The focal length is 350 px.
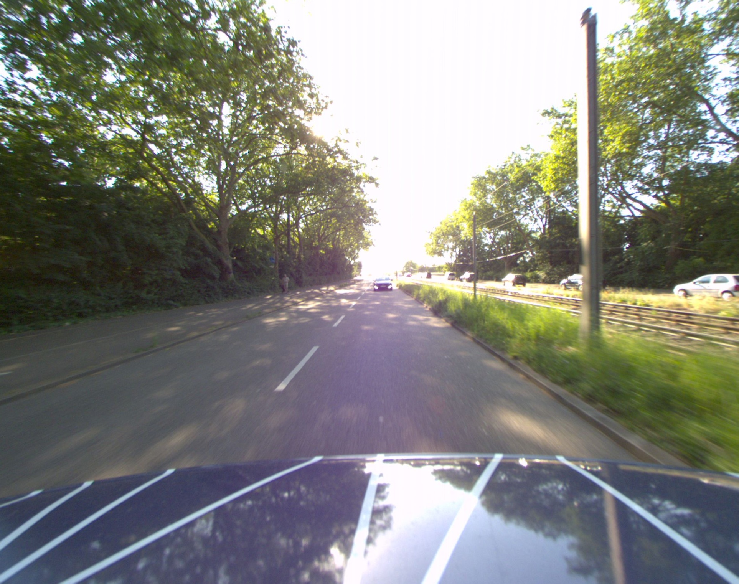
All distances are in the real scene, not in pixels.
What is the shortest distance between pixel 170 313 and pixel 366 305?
9.29 m

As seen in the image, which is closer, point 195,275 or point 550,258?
point 195,275

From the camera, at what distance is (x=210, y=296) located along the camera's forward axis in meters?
21.3

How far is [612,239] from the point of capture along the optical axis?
34565 mm

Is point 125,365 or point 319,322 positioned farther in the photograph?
point 319,322

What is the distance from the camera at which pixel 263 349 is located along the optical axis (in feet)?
27.7

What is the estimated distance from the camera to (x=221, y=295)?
2211cm

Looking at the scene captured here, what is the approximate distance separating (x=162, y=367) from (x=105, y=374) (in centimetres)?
90

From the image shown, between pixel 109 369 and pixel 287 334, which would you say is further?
pixel 287 334

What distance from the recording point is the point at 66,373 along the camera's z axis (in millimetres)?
6704

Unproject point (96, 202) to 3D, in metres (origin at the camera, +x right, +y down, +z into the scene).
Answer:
(-12.30, -4.09, 16.14)

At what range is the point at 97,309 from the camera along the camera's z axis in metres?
14.2

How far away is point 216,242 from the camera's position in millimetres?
22535

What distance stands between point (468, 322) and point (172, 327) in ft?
31.9

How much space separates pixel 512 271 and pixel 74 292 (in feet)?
179

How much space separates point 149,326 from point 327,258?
48.9 m

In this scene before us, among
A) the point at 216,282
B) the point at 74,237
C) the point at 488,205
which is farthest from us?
the point at 488,205

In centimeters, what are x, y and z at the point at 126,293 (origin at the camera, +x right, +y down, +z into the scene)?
(-1081, 3, 1603)

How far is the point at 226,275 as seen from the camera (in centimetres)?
2293

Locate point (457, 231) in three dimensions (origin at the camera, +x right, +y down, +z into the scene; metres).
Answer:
(20.17, -13.70, 78.41)

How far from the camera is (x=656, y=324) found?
10129 mm

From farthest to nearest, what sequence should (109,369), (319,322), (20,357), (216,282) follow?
(216,282), (319,322), (20,357), (109,369)

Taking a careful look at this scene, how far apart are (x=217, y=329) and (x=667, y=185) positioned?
3640 centimetres
